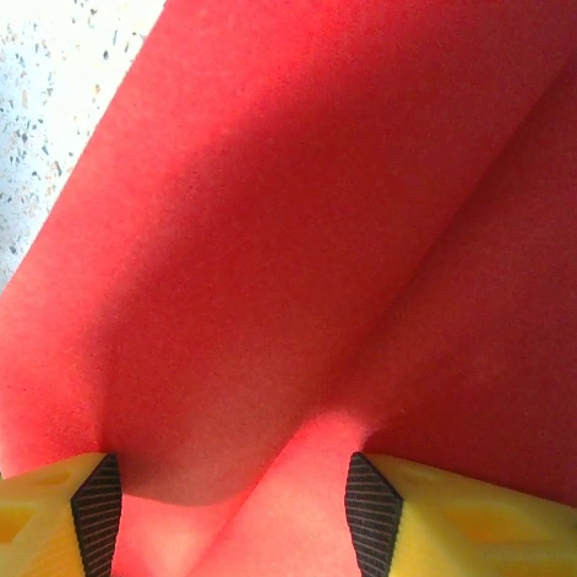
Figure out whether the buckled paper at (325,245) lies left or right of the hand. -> Right.
